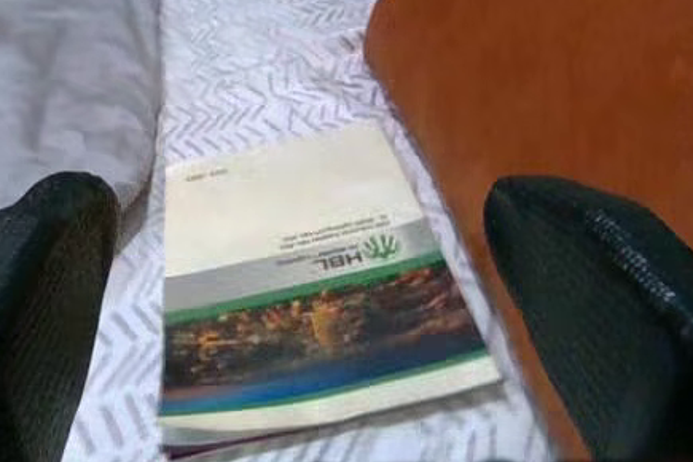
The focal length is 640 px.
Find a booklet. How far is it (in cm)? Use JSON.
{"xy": [300, 284], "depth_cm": 45.8}
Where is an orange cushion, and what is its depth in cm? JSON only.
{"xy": [587, 93], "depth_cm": 32.7}
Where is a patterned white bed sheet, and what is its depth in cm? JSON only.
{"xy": [268, 45], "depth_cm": 77.0}
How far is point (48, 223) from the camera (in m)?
0.079
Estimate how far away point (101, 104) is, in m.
0.710
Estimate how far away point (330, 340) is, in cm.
41.5
